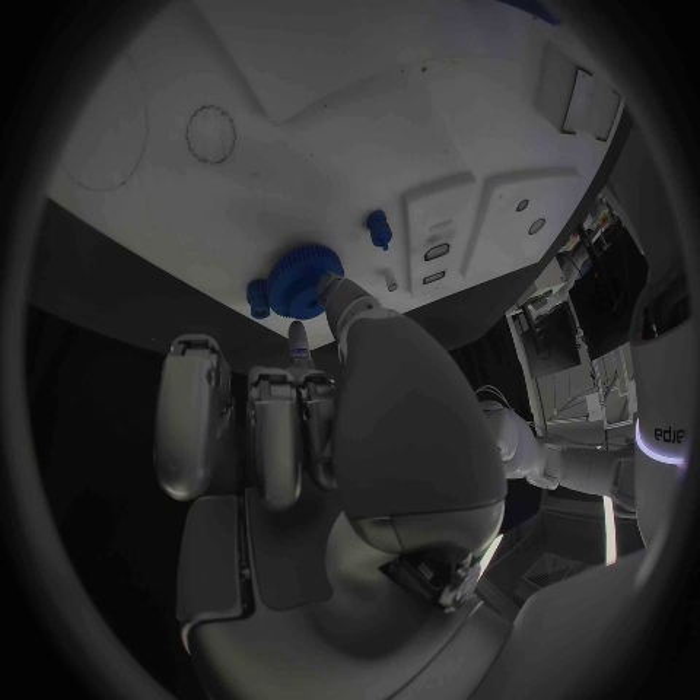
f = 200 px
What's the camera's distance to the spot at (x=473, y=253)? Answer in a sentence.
The spot at (x=473, y=253) sits about 15.9 centimeters away.
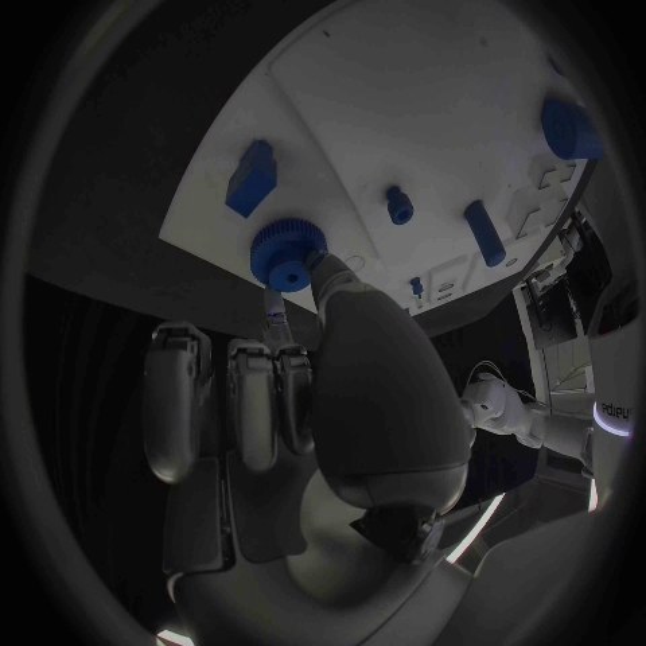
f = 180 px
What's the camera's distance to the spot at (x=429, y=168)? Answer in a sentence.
The spot at (x=429, y=168) sits about 7.2 centimeters away.
